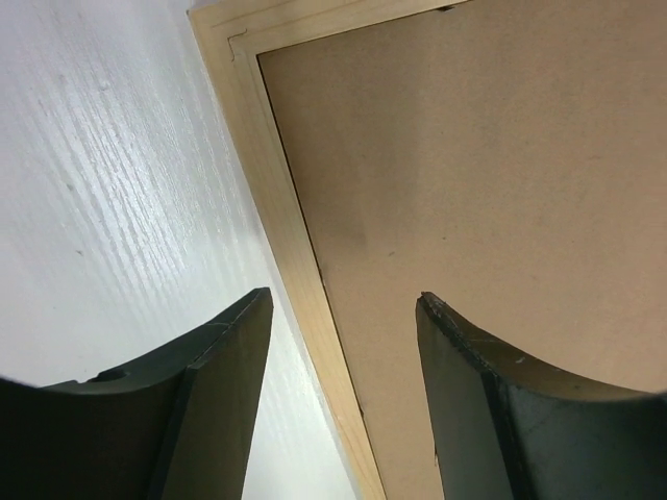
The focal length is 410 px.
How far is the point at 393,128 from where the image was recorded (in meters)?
0.15

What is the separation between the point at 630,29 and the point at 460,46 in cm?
6.8

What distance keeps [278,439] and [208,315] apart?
103 mm

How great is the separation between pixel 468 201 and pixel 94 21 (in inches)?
5.78

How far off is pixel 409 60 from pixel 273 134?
0.05m

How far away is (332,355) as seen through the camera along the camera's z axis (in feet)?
0.69

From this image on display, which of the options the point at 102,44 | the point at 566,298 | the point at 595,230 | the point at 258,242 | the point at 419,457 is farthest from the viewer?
the point at 419,457

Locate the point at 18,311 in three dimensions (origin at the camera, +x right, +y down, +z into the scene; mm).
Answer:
(-132, 25, 166)

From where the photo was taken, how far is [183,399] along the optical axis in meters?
0.07

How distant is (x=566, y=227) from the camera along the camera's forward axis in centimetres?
19.1

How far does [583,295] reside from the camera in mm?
218

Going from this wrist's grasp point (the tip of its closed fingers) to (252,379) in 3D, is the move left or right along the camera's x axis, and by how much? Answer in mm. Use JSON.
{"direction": "left", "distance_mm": 27}

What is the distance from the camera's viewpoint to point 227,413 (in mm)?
97

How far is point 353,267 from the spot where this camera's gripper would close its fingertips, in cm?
3.5

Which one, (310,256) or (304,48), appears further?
(310,256)

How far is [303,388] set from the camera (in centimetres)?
22.1

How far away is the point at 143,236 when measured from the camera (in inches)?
6.24

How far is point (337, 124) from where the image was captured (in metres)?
0.15

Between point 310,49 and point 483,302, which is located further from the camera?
point 483,302

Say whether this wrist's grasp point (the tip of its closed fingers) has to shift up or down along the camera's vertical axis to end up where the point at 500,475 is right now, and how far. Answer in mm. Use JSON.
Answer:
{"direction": "down", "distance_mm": 19}

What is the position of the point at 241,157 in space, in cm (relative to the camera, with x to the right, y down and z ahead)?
(-3.5, -3.4, 14.7)

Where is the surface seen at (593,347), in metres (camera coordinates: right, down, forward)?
(0.155, 0.059, 0.245)

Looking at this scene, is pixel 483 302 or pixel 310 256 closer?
pixel 310 256

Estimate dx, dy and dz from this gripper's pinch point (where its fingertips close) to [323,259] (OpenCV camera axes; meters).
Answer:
(-0.008, -0.015, 0.028)

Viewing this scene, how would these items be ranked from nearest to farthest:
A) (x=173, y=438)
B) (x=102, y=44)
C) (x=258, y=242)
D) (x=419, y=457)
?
(x=173, y=438) < (x=102, y=44) < (x=258, y=242) < (x=419, y=457)

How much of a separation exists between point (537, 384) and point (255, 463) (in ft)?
0.74
